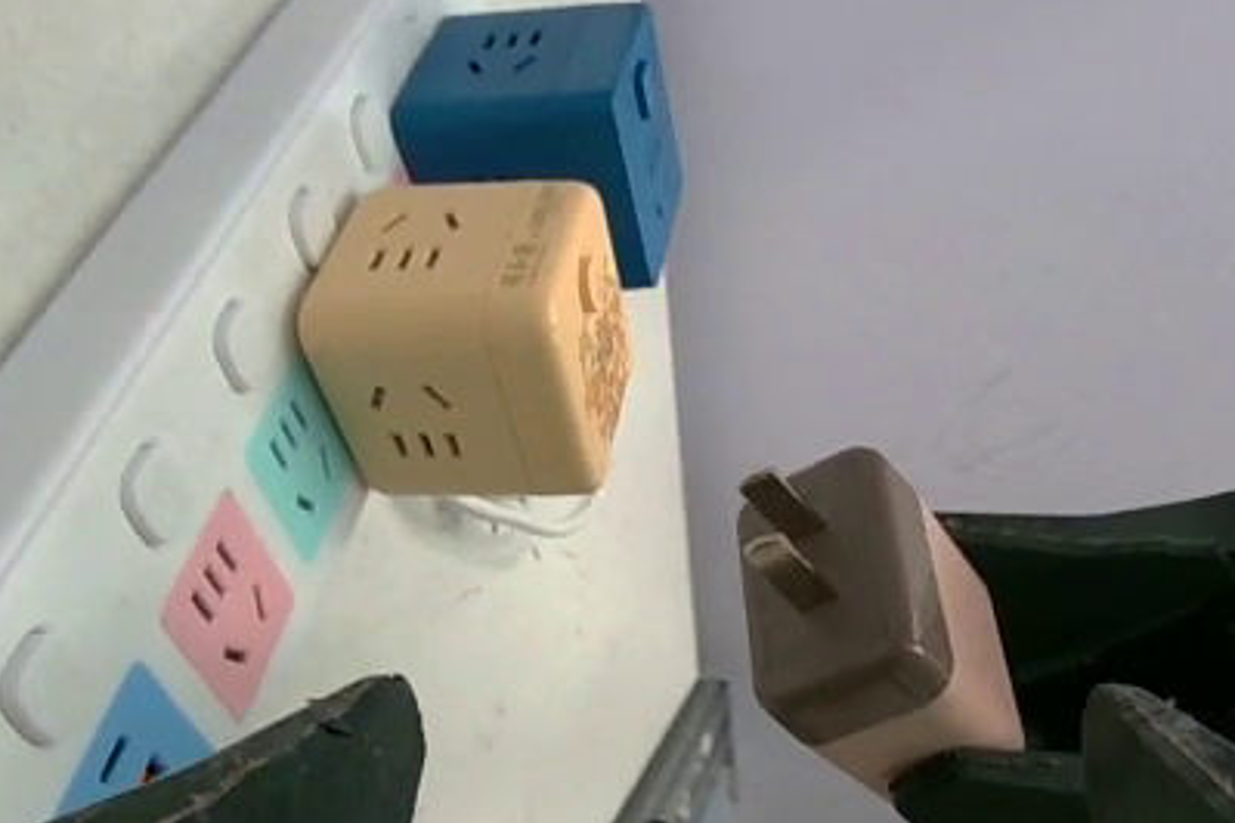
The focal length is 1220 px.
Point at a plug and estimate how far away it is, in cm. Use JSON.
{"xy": [459, 314], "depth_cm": 25.2}
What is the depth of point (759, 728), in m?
0.876
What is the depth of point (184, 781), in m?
0.108
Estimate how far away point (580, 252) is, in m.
0.269
